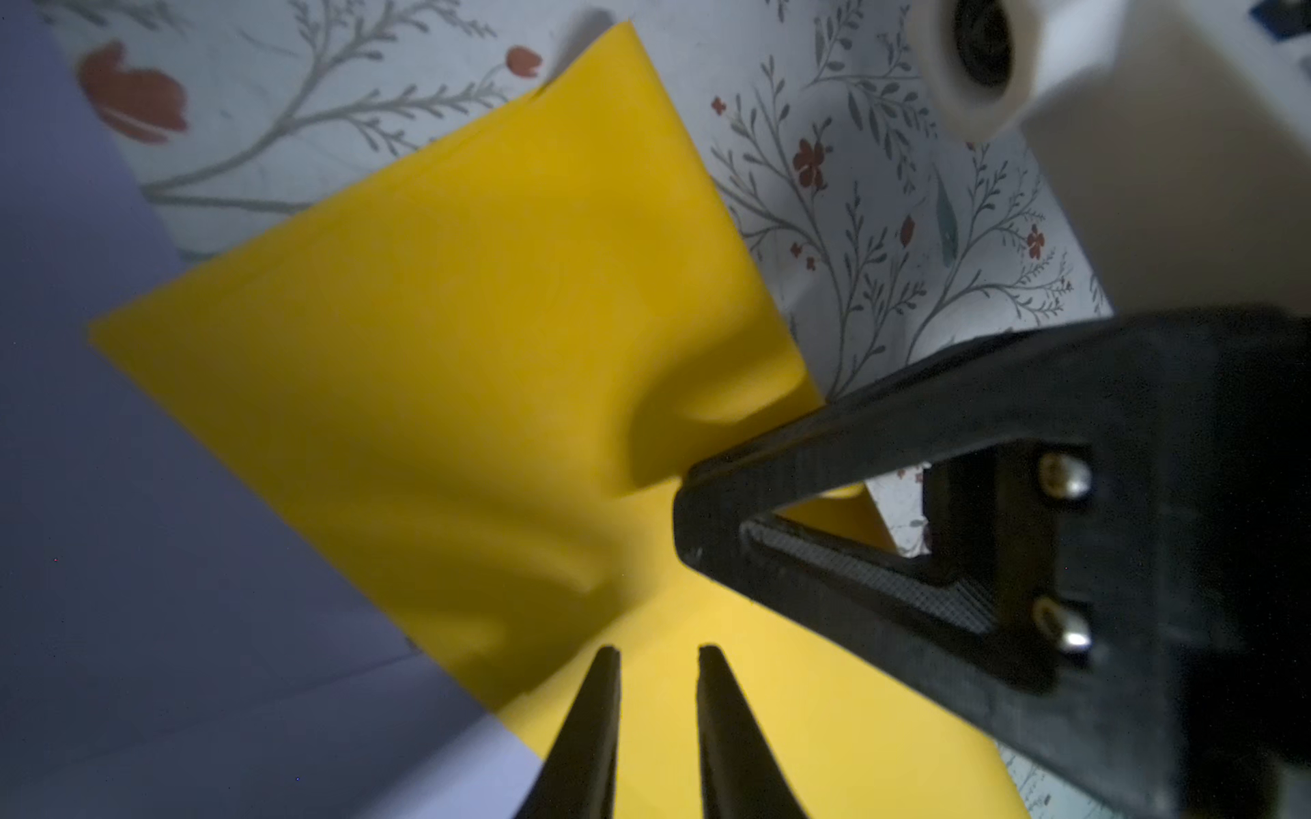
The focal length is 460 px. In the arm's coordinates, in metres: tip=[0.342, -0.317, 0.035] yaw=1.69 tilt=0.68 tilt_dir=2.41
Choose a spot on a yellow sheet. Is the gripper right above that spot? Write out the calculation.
Yellow sheet: at (461, 365)
Going straight down, the gripper lands at: (619, 632)
Offset right in the image ≈ -0.033 m
Offset up in the image ≈ 0.058 m
Image right, in the arm's axes = (cos(yaw), sin(yaw)) = (cos(1.69), sin(1.69)) = (-0.119, 0.993)
Image up, in the arm's axes = (-sin(yaw), cos(yaw)) = (-0.993, -0.119)
Move = offset right × image right + offset up × image up = -0.033 × (-0.119, 0.993) + 0.058 × (-0.993, -0.119) = (-0.054, -0.040) m
New position = tip + move = (0.342, -0.317) + (-0.054, -0.040) = (0.288, -0.357) m
Length of the move = √((-0.054)² + (-0.040)²) = 0.067 m
Lined up (within 0.02 m)? 0.067 ≥ 0.02, so no
